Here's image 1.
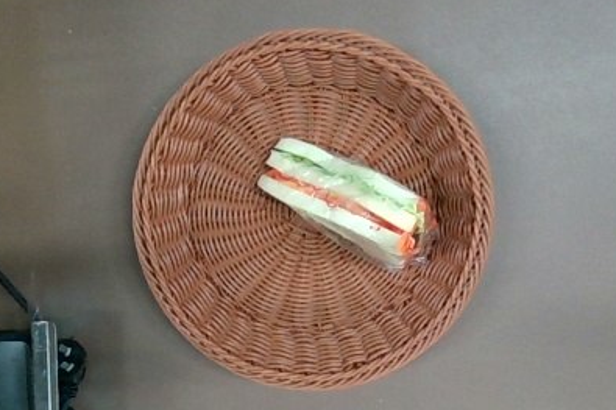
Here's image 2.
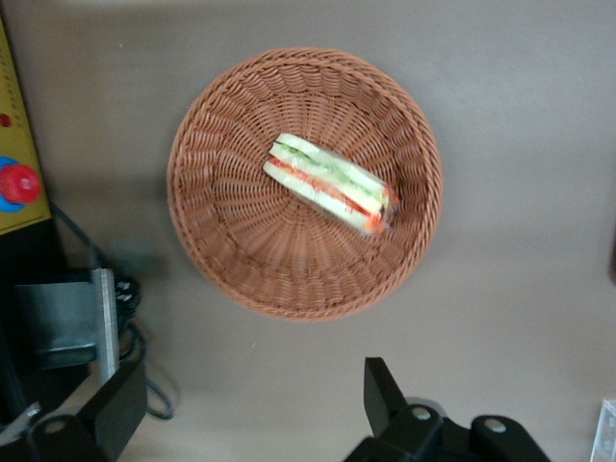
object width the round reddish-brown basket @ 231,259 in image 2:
29.0 cm
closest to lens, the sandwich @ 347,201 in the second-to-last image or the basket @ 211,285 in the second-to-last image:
the sandwich
